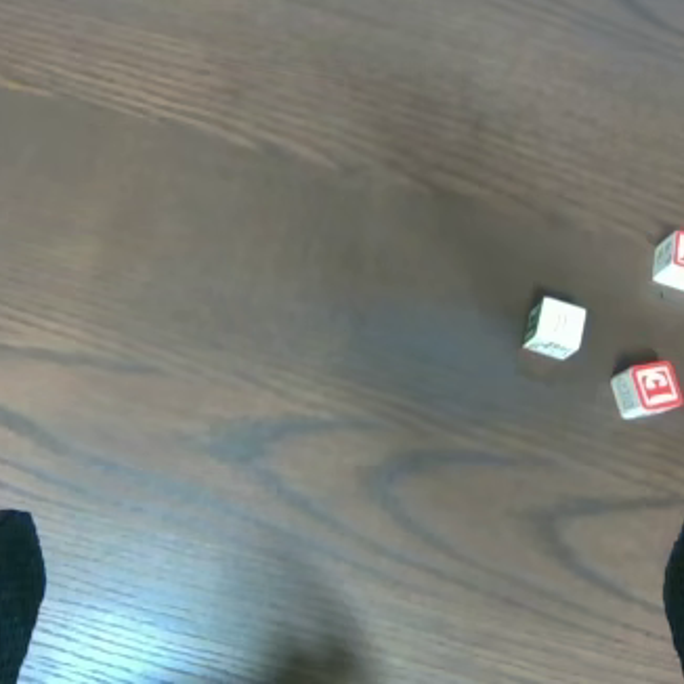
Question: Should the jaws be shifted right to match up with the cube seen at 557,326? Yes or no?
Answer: Yes.

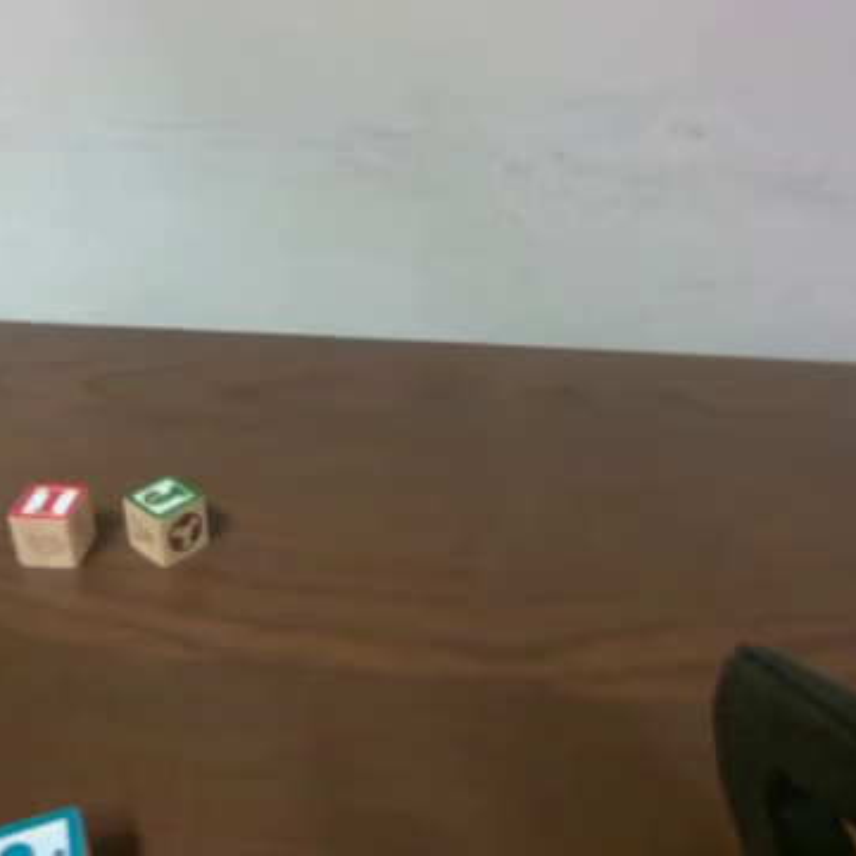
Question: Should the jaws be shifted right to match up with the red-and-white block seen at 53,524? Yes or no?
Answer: No.

